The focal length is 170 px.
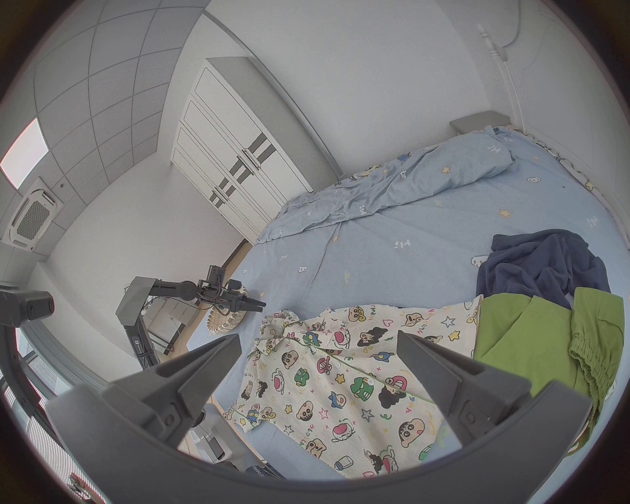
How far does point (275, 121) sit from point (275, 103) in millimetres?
246

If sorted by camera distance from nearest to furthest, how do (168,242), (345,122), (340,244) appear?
(340,244) < (345,122) < (168,242)

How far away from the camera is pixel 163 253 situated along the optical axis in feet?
7.933

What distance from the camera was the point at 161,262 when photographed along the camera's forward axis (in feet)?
7.786

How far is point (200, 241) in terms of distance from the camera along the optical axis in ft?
9.696

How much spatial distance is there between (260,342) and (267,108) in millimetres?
1633

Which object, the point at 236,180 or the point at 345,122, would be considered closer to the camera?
the point at 345,122

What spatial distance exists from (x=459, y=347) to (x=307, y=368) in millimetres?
339

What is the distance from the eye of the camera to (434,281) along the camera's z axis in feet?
1.131

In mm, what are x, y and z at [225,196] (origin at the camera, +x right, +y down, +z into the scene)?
(-1119, -699, 1919)

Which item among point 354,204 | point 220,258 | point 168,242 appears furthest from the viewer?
point 220,258

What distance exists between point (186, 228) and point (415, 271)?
11.867 feet

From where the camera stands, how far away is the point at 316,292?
566 millimetres

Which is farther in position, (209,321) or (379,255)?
(209,321)

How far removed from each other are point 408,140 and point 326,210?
1.092m

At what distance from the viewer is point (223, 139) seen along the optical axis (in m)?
1.279

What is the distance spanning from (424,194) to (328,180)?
1194 millimetres

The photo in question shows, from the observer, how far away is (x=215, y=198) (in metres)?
2.024

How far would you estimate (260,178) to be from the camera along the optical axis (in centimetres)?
152.8

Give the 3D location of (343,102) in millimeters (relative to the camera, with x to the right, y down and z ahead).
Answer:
(247, -1290, 1158)

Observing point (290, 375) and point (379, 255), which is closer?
point (290, 375)

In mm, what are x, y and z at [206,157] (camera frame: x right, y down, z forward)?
(-1177, -1034, 1502)

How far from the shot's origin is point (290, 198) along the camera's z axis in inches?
62.96
